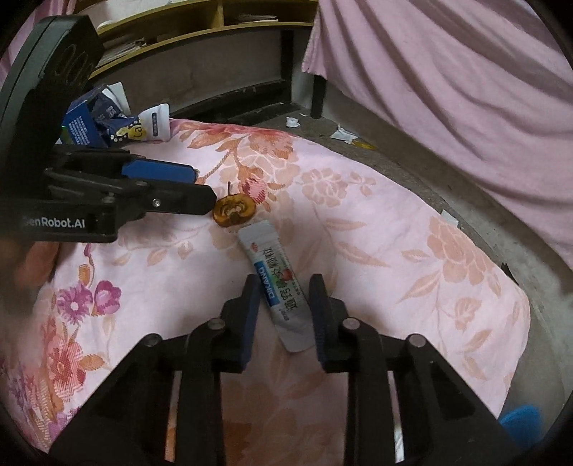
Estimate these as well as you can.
measured depth of the pink floral quilt at (376, 229) (cm) = 12.5
point (297, 45) observed depth (cm) = 93.1
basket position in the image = no basket in view
depth reading for point (244, 364) (cm) = 6.1
